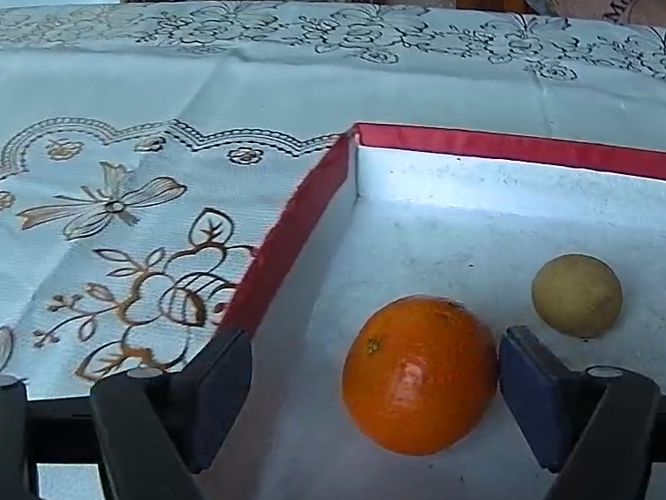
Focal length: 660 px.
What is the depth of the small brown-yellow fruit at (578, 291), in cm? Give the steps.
Actual size: about 2.8 cm
Endpoints: (558, 332), (595, 258)
Size in pixels = sqrt((595 - 558)^2 + (332 - 258)^2) = 83 px
Depth = focal length * actual size / size in pixels = 660 * 2.8 / 83 = 22.3 cm
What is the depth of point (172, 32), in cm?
49.5
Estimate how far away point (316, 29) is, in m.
0.497
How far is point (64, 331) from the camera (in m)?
0.210
